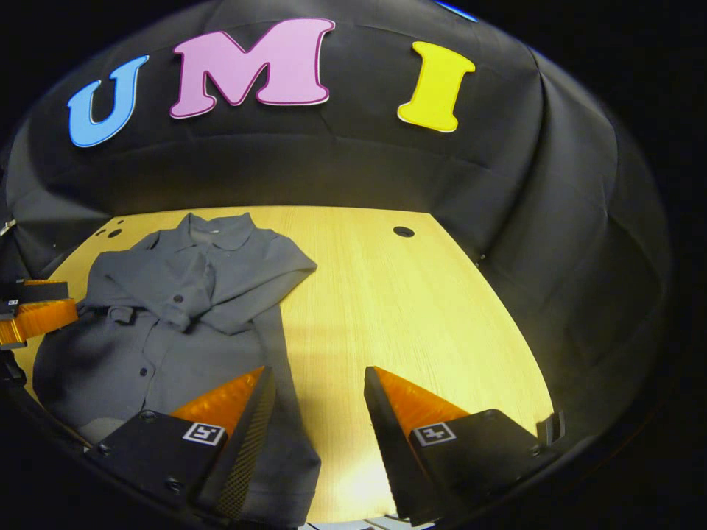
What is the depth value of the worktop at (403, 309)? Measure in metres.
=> 0.362 m
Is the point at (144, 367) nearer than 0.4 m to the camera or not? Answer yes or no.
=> Yes
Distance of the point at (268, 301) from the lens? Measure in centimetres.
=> 31.5 cm
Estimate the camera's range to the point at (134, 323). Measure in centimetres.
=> 23.0 cm
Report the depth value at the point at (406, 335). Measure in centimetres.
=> 31.7 cm
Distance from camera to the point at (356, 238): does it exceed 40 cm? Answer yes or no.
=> Yes
